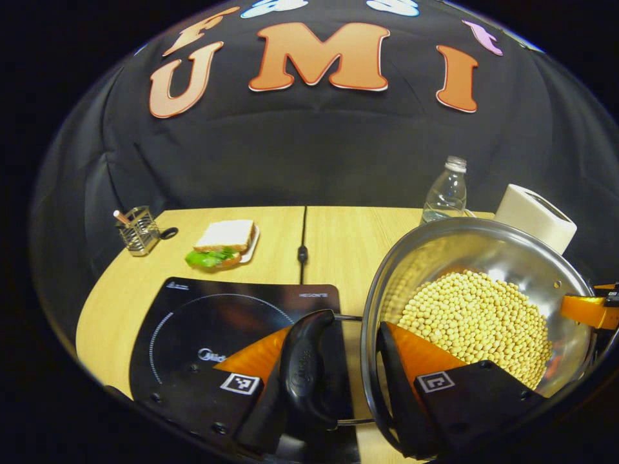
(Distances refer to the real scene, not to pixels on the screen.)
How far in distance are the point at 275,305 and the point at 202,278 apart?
0.581ft

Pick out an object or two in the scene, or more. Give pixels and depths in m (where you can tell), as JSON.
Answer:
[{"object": "metal wire holder", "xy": [138, 229]}, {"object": "black induction cooktop", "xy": [213, 316], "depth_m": 0.221}, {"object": "plate", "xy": [249, 251], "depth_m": 0.386}, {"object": "steel pot", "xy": [490, 251], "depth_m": 0.180}]

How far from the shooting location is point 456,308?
162mm

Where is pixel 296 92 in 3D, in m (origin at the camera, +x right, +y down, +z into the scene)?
(-0.046, -0.400, 0.410)

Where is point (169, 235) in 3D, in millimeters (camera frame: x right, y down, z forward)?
(-386, 10, 470)

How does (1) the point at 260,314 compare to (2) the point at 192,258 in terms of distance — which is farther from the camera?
(2) the point at 192,258

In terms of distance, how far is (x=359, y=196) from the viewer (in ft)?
1.947

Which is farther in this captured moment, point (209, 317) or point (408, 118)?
point (408, 118)

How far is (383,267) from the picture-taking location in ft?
0.459

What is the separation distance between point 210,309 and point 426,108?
0.665 m

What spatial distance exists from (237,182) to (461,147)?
0.696 m

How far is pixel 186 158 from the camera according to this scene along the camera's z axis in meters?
0.559

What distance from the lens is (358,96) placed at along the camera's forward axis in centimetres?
40.1

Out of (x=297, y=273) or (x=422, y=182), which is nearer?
(x=297, y=273)

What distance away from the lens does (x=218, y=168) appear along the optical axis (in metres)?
0.579

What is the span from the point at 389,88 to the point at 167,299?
67.0cm

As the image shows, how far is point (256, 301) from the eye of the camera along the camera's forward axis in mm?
248

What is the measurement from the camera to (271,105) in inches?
17.32
